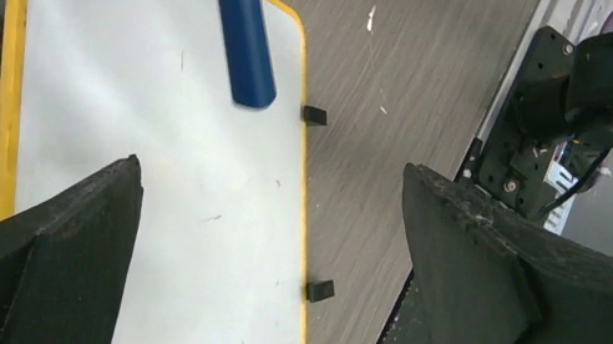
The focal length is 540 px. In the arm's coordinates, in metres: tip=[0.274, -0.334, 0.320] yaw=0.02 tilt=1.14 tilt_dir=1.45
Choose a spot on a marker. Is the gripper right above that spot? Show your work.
Marker: at (251, 79)
Where the gripper would land: (190, 206)
Gap right in the picture ≈ -0.010 m, ignoring height (the point only appears right of the landing spot because of the viewpoint)
Gap up in the picture ≈ 0.022 m
Picture right, in the arm's axes = (cos(yaw), sin(yaw)) = (cos(0.02), sin(0.02)) = (1.000, 0.020)
Picture up, in the arm's axes = (-sin(yaw), cos(yaw)) = (-0.020, 1.000)
Move = gap right * picture right + gap up * picture up = -0.010 * (1.000, 0.020) + 0.022 * (-0.020, 1.000) = (-0.010, 0.022) m
New position = tip + move = (0.274, -0.334) + (-0.010, 0.022) = (0.264, -0.312) m
Length of the move = sqrt((-0.010)^2 + 0.022^2) = 0.024 m
Lined up (within 0.02 m)? 0.024 >= 0.02, so no
